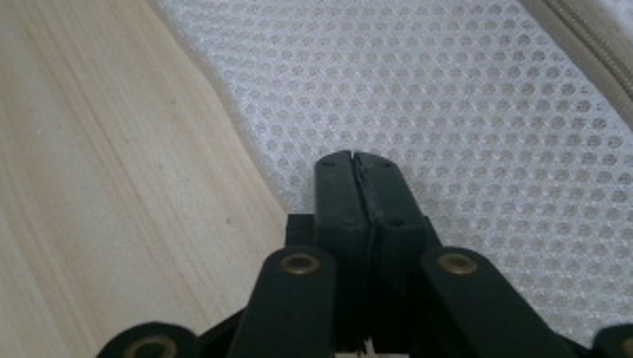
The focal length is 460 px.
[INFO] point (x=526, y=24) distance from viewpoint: 0.111 m
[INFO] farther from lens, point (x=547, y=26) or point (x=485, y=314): Point (x=547, y=26)
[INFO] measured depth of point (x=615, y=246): 0.103 m
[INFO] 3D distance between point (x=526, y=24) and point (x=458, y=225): 0.052 m
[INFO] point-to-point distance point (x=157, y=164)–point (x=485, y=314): 0.094 m
